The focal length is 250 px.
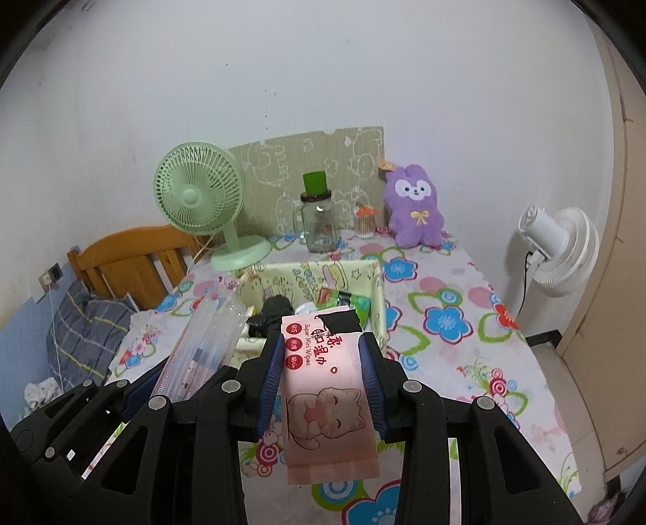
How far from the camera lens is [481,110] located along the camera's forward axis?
470 mm

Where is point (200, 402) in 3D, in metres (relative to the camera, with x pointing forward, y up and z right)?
(0.066, -0.041, -0.039)

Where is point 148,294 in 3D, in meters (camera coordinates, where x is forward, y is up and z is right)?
(0.869, -0.074, -0.731)

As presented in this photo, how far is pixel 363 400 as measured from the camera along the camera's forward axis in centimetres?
10.1

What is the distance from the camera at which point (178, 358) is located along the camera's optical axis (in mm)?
108

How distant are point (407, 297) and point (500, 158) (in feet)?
1.838

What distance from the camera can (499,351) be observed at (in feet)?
0.903

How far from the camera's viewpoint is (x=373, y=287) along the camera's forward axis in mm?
333

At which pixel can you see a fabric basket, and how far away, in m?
[378, 291], 0.284 m

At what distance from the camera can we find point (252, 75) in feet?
1.570

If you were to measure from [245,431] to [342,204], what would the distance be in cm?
66.3

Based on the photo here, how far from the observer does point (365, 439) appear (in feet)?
0.294

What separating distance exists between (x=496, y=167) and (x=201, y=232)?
32.68 inches

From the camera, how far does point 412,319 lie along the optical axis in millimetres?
365

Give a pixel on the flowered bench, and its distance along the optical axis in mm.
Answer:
(464, 347), 298 mm

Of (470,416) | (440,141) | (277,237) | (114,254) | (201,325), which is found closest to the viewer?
(470,416)

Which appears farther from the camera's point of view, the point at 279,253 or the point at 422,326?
the point at 279,253

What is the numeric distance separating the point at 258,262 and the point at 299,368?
515 millimetres

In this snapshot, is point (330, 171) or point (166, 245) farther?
point (166, 245)
